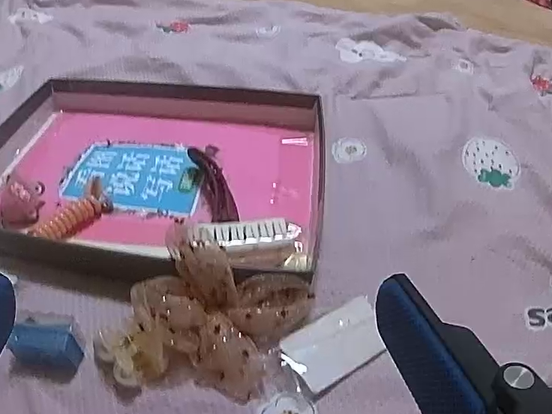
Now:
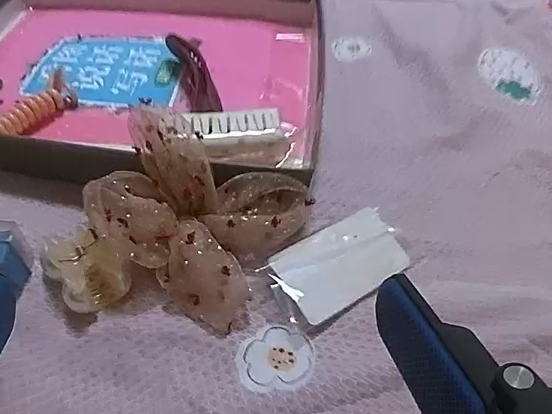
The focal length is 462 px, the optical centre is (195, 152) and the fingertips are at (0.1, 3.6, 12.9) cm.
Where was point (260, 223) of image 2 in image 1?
[272, 314]
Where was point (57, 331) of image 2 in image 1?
[109, 401]
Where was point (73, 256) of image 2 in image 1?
[122, 342]
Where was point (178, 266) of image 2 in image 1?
[207, 350]
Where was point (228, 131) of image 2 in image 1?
[244, 238]
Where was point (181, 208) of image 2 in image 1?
[208, 303]
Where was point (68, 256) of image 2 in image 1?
[118, 342]
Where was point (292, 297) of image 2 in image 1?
[297, 371]
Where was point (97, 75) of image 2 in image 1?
[127, 181]
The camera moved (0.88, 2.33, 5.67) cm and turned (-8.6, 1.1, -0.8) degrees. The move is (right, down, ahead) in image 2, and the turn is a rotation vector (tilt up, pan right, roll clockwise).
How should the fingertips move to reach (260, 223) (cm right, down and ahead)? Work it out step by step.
Same point in image 1: (272, 314)
Lens distortion: too large to triangulate
Depth ~ 21.7 cm
Right of the camera = (x - centre x) * depth / focal length = (260 - 195) * 21.7 / 462 = 3.1 cm
Down from the camera = (y - centre y) * depth / focal length = (223 - 152) * 21.7 / 462 = 3.3 cm
From the fingertips = (right, down, depth) - fingertips = (3.1, 3.3, 21.7) - (0.1, 3.6, 12.9) = (3.0, -0.3, 8.8) cm
Would the fingertips close on that exact spot? no
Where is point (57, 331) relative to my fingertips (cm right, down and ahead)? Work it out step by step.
Same point in image 1: (109, 401)
Lens distortion: large, but it mostly cancels out here
Corrected for the turn = (109, 401) rotated by (8.6, -1.1, 0.8) degrees = (103, 317)
Parallax in x = 103 - 57 = 46 px
Pixels from centre = 103 - 195 = -92 px
Depth = (focal length * move right - pixels from centre * move ahead) / parallax = (462 * 0.88 - (-92) * 5.67) / 46 = (406.56 - (-521.64)) / 46 = 928.2 / 46 = 20.2 cm
Right of the camera ~ -6.6 cm
Down from the camera ~ 8.5 cm
From the fingertips = (right, down, depth) - fingertips = (-6.6, 8.5, 20.2) - (0.1, 3.6, 12.9) = (-6.7, 4.9, 7.3) cm
Would the fingertips close on that exact spot? no
